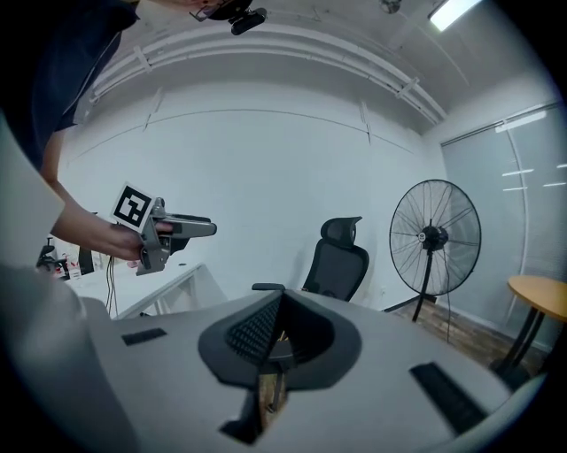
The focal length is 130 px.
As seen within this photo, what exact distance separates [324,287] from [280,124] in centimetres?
132.0

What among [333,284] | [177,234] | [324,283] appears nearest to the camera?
[177,234]

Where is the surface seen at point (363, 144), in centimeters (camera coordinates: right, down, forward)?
(82.1, -85.3, 113.9)

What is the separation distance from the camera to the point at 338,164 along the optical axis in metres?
1.105

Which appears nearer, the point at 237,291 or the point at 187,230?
the point at 187,230

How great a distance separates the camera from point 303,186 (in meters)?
1.068

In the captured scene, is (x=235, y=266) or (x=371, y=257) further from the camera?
(x=371, y=257)

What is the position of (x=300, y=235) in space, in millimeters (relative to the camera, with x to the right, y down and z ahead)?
(134, 72, 1080)

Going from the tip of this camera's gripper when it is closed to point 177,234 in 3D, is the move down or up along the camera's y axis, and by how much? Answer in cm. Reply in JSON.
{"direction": "up", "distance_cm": 3.8}

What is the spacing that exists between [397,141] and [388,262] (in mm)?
1498

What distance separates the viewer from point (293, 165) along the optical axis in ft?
3.448

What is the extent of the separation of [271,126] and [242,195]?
2.206ft

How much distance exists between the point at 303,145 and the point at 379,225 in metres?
1.063

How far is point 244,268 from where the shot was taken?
3.377 ft

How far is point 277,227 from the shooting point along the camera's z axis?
1.053 metres

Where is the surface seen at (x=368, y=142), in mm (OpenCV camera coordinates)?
(890, -905, 1147)

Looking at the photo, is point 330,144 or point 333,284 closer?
point 333,284

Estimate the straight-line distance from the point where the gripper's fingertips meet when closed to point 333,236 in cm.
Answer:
73.9

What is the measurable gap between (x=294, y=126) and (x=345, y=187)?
716 mm

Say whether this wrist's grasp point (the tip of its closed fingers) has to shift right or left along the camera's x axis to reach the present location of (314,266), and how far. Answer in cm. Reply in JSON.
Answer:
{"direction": "right", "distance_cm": 21.6}

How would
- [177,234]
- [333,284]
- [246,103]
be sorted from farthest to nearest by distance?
1. [246,103]
2. [333,284]
3. [177,234]

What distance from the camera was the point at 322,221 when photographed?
110.2cm

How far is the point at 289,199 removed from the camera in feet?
3.467

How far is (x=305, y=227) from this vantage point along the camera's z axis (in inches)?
42.64

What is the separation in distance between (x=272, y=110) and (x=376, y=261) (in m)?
1.792

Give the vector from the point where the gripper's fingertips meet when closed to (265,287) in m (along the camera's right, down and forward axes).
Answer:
(-0.128, 0.379, 0.804)

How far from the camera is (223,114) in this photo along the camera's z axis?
3.101ft
